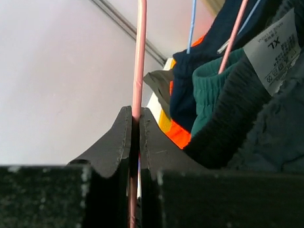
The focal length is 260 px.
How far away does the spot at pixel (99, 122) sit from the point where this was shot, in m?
0.909 m.
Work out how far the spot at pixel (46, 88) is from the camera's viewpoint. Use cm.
77.8 cm.
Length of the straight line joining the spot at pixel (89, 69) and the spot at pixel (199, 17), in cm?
40.4 cm.
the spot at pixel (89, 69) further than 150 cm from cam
No.
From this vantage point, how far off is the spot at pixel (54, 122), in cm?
79.8 cm.
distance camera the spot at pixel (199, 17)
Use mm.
684 mm.
